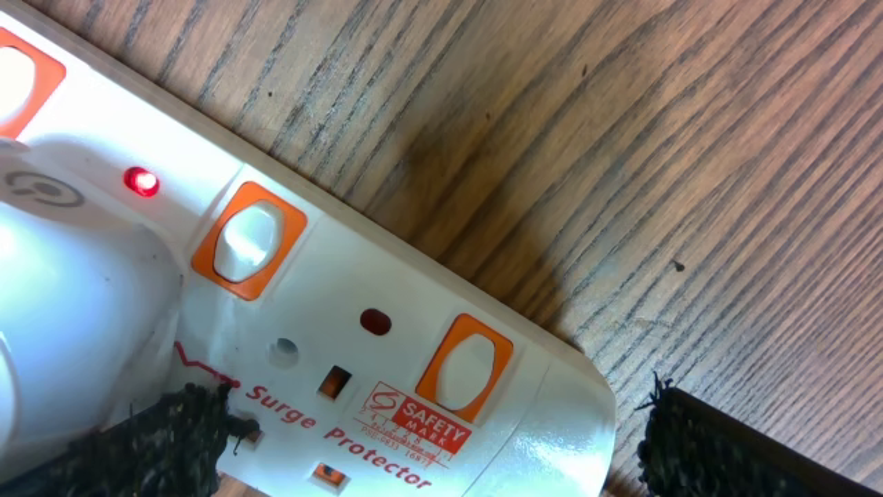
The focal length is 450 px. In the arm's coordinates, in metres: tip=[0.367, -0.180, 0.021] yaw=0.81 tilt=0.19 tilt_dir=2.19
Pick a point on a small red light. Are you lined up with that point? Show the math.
Small red light: pixel (142, 181)
Spot straight below the gripper: (435, 393)
Error right in the picture ≈ -0.059 m
Error up in the picture ≈ 0.047 m
Picture right, in the arm's axes = (cos(yaw), sin(yaw)) = (cos(0.81), sin(0.81)) = (0.689, 0.724)
Picture up, in the arm's axes = (-sin(yaw), cos(yaw)) = (-0.724, 0.689)
Move = error right × picture right + error up × picture up = -0.059 × (0.689, 0.724) + 0.047 × (-0.724, 0.689) = (-0.075, -0.010) m
Goal = tip + move = (0.367, -0.180) + (-0.075, -0.010) = (0.292, -0.190) m
Distance to move = √((-0.075)² + (-0.010)²) = 0.076 m
Lined up (within 0.02 m)? 0.076 ≥ 0.02, so no
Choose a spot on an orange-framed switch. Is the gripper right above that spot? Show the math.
Orange-framed switch: pixel (471, 330)
Spot straight below the gripper: (435, 393)
Error right in the picture ≈ 0.008 m
Error up in the picture ≈ 0.013 m
Picture right, in the arm's axes = (cos(yaw), sin(yaw)) = (cos(0.81), sin(0.81)) = (0.689, 0.724)
Picture up, in the arm's axes = (-sin(yaw), cos(yaw)) = (-0.724, 0.689)
Move = error right × picture right + error up × picture up = 0.008 × (0.689, 0.724) + 0.013 × (-0.724, 0.689) = (-0.004, 0.015) m
Goal = tip + move = (0.367, -0.180) + (-0.004, 0.015) = (0.363, -0.165) m
Distance to move = √((-0.004)² + 0.015²) = 0.016 m
Lined up (within 0.02 m)? 0.016 < 0.02, so yes
